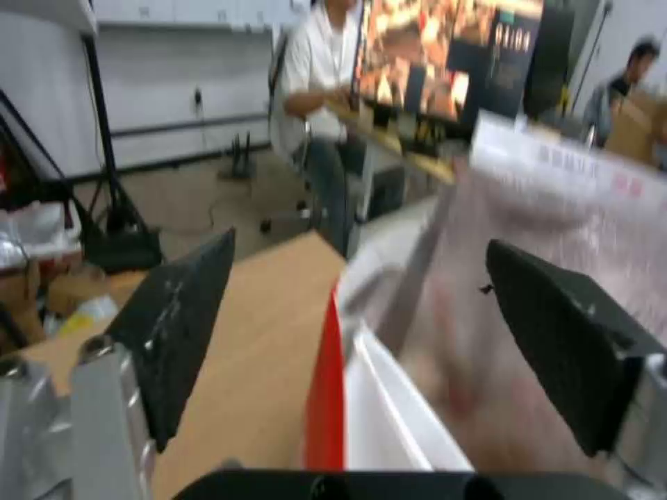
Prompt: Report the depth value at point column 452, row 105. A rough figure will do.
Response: 1.3 m

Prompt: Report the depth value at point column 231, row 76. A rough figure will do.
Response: 2.8 m

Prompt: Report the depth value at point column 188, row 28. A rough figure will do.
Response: 2.5 m

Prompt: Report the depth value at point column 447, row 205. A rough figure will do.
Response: 0.3 m

